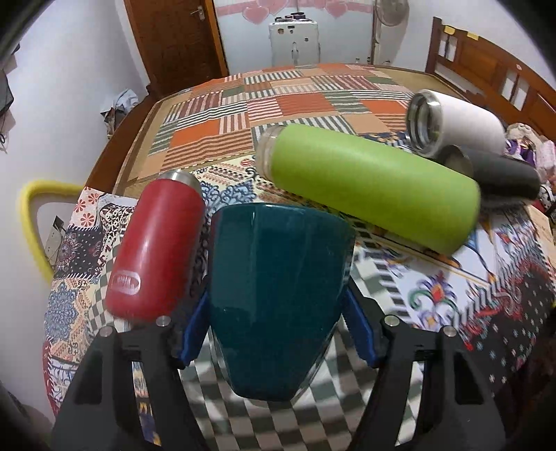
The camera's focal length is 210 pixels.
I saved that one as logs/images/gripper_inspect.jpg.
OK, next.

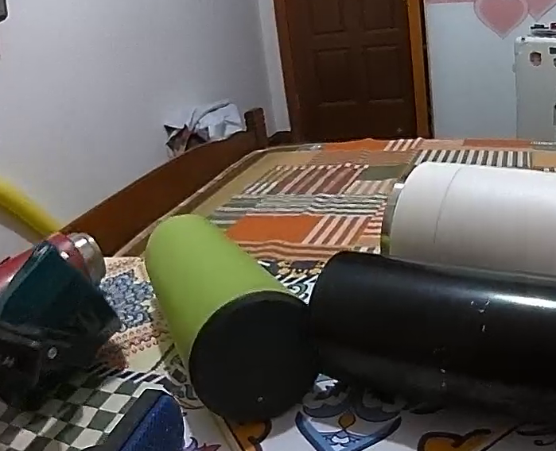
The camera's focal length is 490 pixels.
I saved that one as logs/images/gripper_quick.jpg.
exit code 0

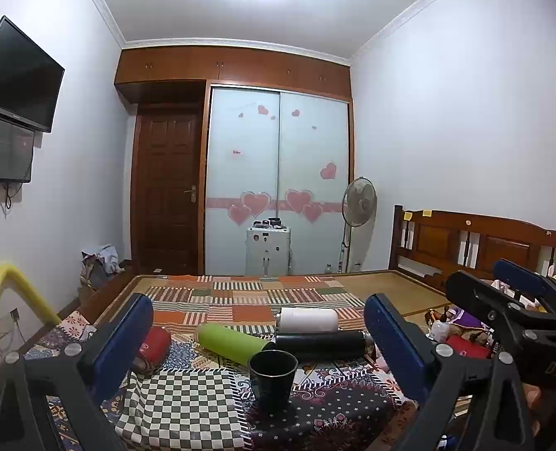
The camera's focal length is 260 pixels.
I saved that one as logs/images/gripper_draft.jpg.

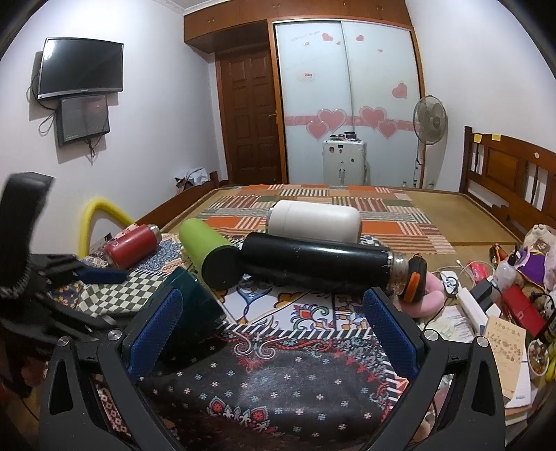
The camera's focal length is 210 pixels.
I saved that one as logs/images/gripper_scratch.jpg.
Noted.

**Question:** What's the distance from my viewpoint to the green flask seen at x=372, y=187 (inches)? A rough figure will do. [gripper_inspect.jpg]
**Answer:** around 5 inches

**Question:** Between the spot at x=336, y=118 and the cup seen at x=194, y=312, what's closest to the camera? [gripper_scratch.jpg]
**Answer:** the cup seen at x=194, y=312

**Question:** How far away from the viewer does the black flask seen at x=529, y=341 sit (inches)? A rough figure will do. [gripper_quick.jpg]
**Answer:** around 6 inches

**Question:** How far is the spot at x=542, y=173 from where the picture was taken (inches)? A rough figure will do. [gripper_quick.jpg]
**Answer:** around 9 inches

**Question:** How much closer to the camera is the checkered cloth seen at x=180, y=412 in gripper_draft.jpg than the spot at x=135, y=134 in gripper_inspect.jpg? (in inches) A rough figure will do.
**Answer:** 15 inches

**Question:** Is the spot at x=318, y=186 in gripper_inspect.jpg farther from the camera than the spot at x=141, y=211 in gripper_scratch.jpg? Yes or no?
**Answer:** no

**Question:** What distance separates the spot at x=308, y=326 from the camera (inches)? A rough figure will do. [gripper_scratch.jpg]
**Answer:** around 8 inches

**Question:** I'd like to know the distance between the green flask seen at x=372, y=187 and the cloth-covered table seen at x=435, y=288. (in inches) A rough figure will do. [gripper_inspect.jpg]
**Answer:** around 4 inches

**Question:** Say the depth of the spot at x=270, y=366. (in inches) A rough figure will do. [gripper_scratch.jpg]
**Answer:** around 7 inches

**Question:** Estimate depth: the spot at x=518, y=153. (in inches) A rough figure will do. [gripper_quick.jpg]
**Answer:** around 43 inches

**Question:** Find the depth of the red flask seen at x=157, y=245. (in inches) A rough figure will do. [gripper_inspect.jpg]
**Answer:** around 5 inches

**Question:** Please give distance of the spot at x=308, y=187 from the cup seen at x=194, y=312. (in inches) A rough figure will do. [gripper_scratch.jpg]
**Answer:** around 49 inches

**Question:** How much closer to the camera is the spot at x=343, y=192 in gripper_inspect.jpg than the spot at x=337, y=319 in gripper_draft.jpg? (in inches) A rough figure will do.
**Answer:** 15 inches

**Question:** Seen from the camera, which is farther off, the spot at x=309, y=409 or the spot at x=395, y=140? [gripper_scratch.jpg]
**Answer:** the spot at x=395, y=140

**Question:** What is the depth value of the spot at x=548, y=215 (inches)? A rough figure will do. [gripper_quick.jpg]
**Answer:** around 8 inches

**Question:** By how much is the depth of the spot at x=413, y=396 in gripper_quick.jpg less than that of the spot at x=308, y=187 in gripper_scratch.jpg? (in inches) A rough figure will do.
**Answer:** 45 inches

